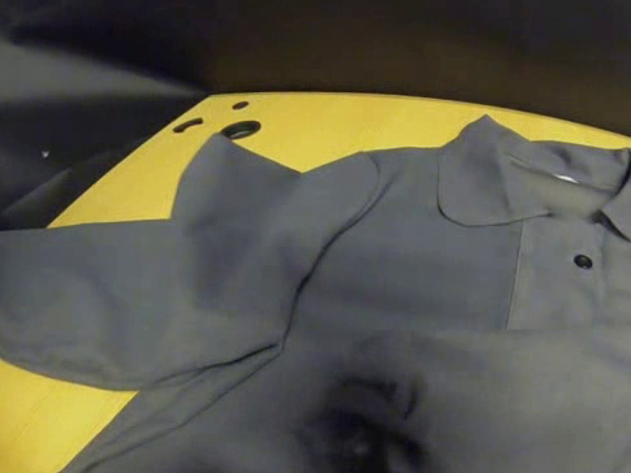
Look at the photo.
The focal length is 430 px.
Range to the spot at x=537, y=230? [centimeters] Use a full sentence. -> The range from the camera to the spot at x=537, y=230 is 28.4 centimeters.
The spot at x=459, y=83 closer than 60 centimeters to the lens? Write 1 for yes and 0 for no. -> 1
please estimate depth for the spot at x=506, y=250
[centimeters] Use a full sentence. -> Seen from the camera, the spot at x=506, y=250 lies at a depth of 27.3 centimeters.
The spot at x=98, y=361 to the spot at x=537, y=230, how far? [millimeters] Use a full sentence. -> Between the spot at x=98, y=361 and the spot at x=537, y=230, the distance is 325 millimeters.
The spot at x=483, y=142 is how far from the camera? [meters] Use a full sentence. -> In camera coordinates, the spot at x=483, y=142 has a depth of 0.355 meters.
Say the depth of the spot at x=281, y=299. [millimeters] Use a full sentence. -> Looking through the camera, the spot at x=281, y=299 is about 235 millimeters away.
